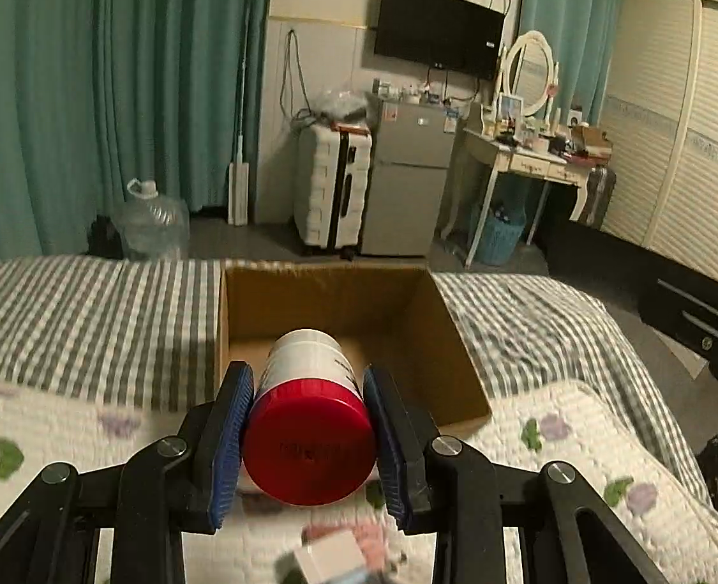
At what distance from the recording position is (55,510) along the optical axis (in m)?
0.049

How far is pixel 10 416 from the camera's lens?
9.98 inches

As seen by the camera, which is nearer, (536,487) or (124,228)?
(536,487)

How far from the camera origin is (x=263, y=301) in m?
0.390

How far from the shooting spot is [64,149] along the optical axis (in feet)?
4.302

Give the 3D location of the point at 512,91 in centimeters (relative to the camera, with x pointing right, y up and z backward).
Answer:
(93.9, 114.9, -197.4)

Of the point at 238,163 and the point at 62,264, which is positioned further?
the point at 238,163

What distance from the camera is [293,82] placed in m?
1.819

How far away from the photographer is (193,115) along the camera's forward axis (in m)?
1.797

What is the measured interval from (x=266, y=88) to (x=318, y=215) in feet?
2.462

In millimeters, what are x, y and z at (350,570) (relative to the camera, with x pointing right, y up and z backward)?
(1, -231, -269)

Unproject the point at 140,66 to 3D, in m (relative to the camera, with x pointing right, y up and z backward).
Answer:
(-1.107, 1.178, -1.568)

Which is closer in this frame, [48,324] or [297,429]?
[297,429]

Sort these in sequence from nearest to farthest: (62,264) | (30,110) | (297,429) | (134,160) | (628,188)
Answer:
(297,429), (62,264), (30,110), (134,160), (628,188)

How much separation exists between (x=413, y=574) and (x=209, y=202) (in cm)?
222.3

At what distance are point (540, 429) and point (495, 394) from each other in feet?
0.241

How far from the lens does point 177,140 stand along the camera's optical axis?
1.878 m

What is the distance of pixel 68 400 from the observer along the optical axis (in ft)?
0.999

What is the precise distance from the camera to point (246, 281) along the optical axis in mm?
365

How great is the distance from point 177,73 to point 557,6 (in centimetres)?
227.9

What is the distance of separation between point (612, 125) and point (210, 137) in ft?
8.475

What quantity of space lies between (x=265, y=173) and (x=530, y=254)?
68.16 inches

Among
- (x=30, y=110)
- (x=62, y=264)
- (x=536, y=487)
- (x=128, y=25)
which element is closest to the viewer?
(x=536, y=487)
